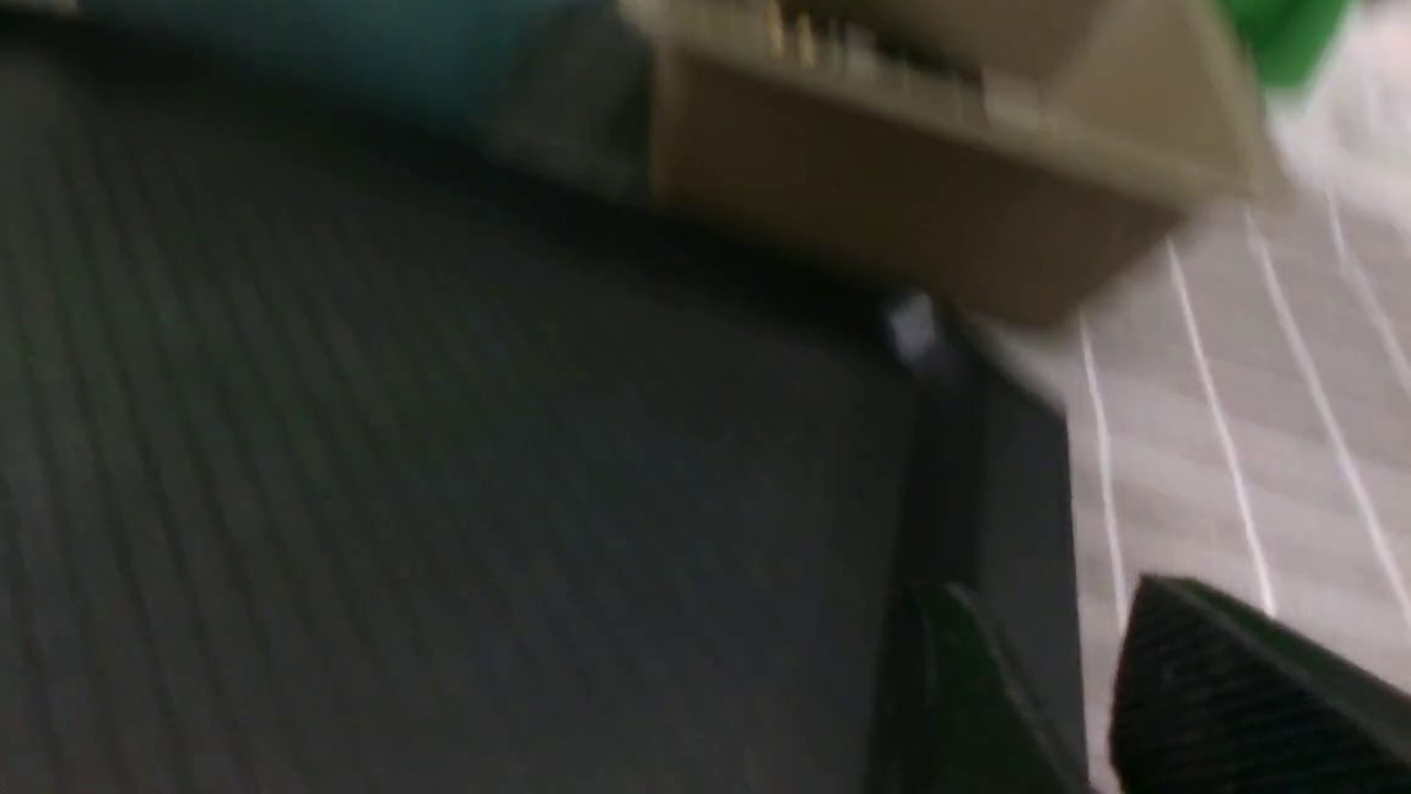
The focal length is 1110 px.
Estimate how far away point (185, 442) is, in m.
0.28
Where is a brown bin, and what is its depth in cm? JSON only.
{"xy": [919, 157], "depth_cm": 35.8}
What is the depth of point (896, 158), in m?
0.36
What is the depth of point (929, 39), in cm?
60.5
